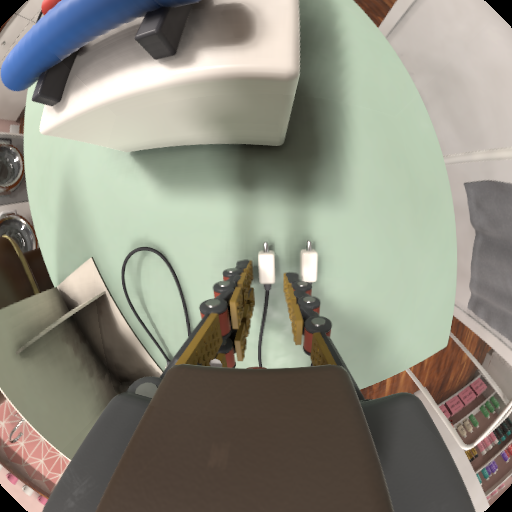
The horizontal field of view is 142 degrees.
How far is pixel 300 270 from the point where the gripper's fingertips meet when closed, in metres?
0.048

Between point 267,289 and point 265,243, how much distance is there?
0.045m

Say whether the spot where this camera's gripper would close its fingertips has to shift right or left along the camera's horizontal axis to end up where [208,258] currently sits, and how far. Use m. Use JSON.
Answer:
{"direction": "left", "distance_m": 0.058}

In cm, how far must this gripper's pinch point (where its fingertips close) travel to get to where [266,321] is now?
6.8

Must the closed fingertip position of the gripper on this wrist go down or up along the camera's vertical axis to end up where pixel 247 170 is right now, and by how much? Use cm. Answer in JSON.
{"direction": "up", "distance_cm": 10.8}

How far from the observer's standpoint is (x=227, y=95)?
0.251 ft

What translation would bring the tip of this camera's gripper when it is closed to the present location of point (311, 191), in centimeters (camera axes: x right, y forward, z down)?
(4.1, 1.5, -8.9)

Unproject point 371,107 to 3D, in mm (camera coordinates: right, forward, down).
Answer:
(119, 151, -154)

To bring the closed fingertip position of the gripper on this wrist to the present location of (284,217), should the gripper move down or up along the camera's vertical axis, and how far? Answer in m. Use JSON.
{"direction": "up", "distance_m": 0.065}

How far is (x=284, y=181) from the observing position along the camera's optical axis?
181 millimetres

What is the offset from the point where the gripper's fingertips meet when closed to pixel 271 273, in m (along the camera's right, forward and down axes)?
(0.004, 0.023, -0.013)

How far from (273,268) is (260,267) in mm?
12

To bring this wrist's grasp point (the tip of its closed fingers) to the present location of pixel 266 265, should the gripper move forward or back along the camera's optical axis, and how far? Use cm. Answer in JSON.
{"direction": "forward", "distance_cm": 2.1}

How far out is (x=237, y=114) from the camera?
10.0cm

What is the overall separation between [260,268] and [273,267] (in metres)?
0.012

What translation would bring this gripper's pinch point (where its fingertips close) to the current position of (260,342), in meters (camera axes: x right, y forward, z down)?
(-0.005, 0.056, 0.070)

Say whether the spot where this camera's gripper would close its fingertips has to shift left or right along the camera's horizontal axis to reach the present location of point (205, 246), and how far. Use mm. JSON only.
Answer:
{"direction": "left", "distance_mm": 60}

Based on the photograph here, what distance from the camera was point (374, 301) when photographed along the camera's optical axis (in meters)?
0.206

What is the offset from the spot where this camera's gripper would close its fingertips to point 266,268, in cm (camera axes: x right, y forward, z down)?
(-0.1, 2.2, -1.8)

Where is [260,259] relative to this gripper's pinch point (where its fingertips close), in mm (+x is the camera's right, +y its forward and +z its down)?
(-6, 20, -26)
